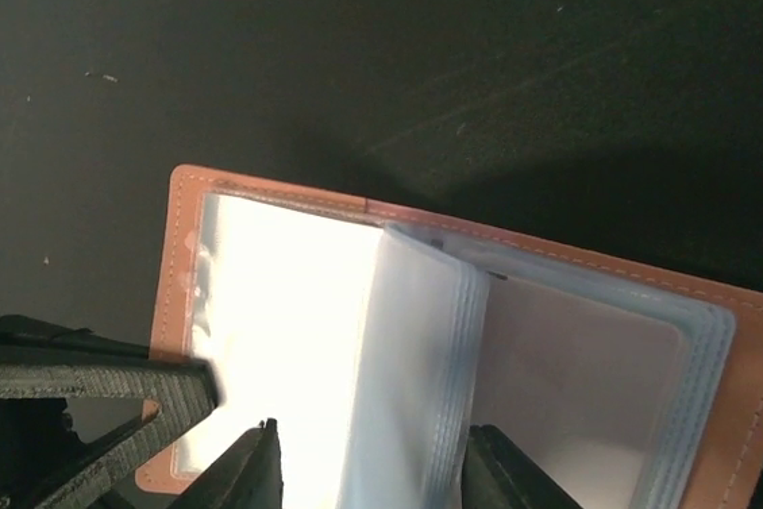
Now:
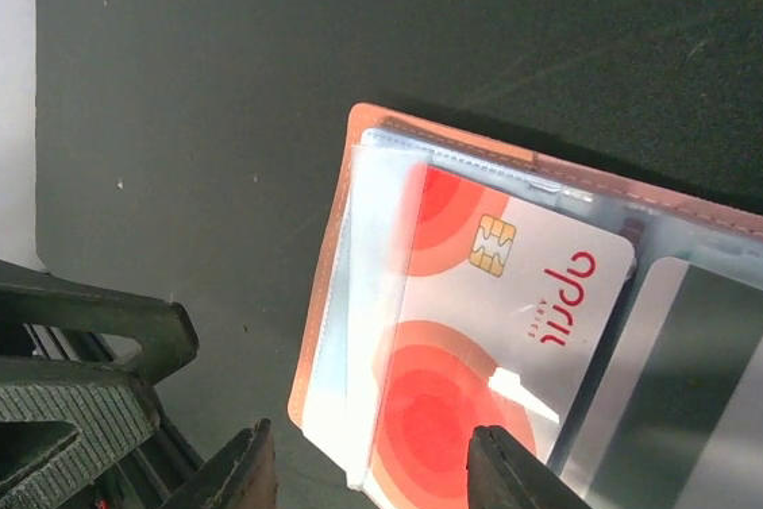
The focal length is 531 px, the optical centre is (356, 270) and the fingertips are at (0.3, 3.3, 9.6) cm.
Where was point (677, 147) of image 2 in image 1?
[453, 190]
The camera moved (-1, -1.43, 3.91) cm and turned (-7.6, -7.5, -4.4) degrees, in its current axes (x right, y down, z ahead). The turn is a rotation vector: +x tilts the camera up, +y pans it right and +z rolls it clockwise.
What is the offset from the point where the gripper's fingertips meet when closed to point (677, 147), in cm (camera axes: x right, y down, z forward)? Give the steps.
In image 1: (453, 190)
Lens distortion: small
Without the rotation = (453, 190) rotated by (7.6, 7.5, 4.4) degrees = (540, 123)
Shift in x = 540 - 677 = -137 px
Pixels from centre = 540 - 356 = 184 px
Depth = (focal length · move right - pixels from centre · move ahead) / shift = (531 · (-1) - 184 · 3.91) / (-137) = (-531 - 719.44) / (-137) = -1250.44 / (-137) = 9.1 cm
Right of the camera = (x - centre x) · depth / focal length = (677 - 356) · 9.1 / 531 = 5.5 cm
Down from the camera = (y - centre y) · depth / focal length = (147 - 270) · 9.1 / 531 = -2.1 cm
From the fingertips = (right, down, depth) - fingertips = (5.5, -2.1, 9.1) - (0.3, 3.3, 9.6) = (5.2, -5.4, -0.5) cm
Between the fingers? no
